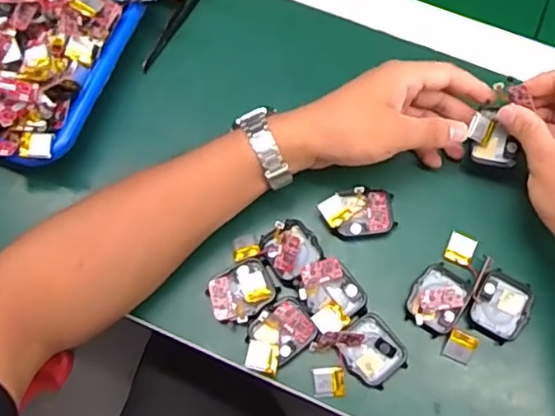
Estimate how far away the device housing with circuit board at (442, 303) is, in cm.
42.1
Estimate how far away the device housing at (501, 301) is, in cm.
41.9
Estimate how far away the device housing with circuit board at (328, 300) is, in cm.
41.7
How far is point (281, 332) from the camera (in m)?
0.406
